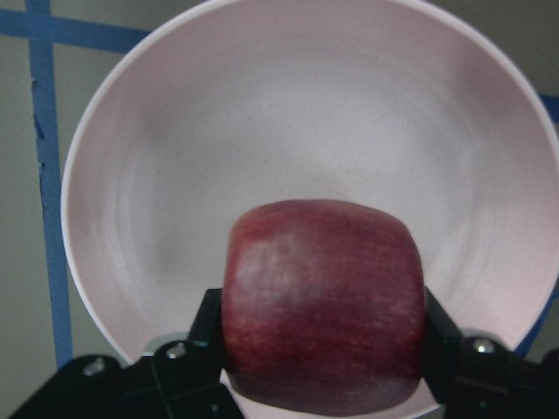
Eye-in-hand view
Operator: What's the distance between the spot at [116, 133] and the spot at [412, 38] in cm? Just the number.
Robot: 11.1
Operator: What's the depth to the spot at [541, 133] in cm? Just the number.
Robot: 13.8
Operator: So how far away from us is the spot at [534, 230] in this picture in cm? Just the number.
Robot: 15.9
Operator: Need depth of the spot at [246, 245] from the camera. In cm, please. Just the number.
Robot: 12.5
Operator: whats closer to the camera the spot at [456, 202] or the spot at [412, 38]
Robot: spot at [412, 38]
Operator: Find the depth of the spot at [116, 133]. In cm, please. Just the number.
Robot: 15.4
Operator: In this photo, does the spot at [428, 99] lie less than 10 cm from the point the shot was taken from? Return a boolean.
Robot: False
